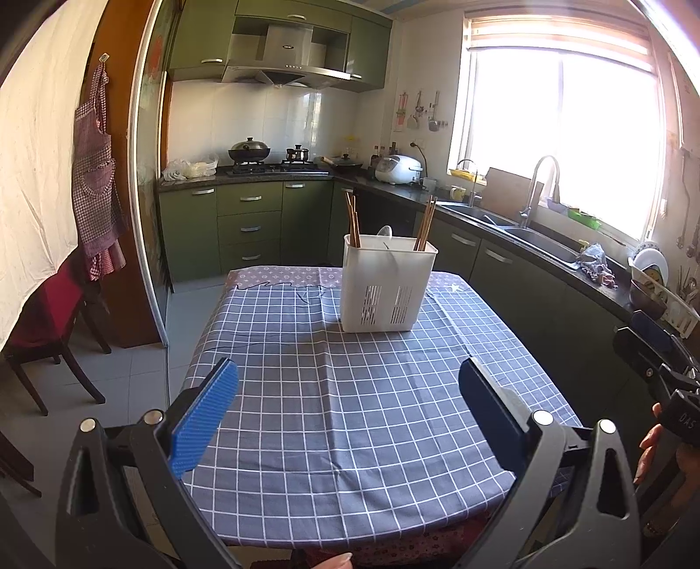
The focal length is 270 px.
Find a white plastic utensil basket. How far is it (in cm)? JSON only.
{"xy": [385, 275], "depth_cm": 40.9}
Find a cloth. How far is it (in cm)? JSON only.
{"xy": [346, 439], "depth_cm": 28.1}
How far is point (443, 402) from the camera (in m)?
0.340
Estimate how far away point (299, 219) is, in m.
1.952
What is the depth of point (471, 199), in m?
1.415
